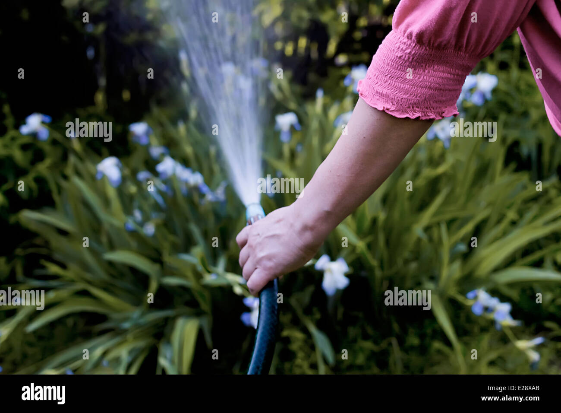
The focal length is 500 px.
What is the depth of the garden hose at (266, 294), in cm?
98.4
